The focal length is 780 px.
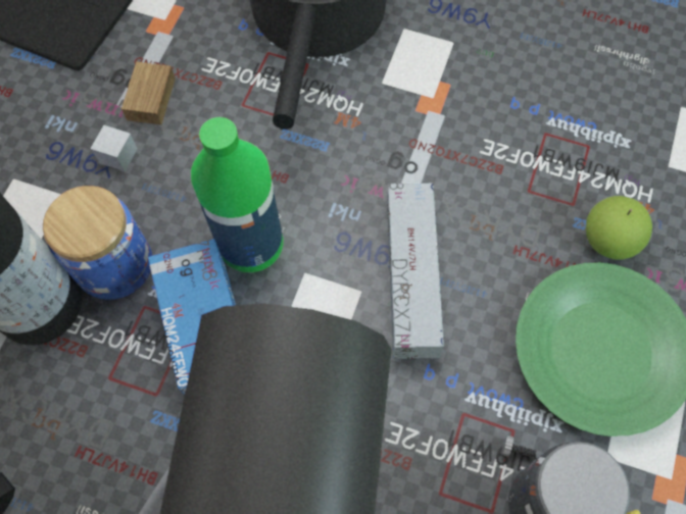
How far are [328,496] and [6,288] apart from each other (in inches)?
17.61

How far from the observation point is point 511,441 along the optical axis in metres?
0.73

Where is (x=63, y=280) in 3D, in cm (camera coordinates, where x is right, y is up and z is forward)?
(-26.8, -2.3, 76.4)

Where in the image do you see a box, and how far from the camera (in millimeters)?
[413,271], 779 millimeters

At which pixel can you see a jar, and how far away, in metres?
(97, 242), 0.722 metres

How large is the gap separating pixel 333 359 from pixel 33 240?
17.03 inches

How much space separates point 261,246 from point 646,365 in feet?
1.32

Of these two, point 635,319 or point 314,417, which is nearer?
point 314,417

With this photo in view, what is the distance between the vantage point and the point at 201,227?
2.777 ft

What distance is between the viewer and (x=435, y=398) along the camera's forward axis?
2.518 feet

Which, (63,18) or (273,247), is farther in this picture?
(63,18)

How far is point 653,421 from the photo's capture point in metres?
0.74

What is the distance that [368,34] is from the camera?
3.061 feet

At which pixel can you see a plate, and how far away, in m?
(605,349), 0.780 m

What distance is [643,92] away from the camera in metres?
0.91

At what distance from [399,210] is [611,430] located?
0.982ft

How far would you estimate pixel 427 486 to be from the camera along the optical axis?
734mm

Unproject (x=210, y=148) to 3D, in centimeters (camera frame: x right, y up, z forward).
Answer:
(-10.7, 8.8, 63.8)

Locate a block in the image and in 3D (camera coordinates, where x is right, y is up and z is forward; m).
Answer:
(148, 93), at (-0.218, 0.184, 0.889)

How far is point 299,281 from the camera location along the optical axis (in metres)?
0.82
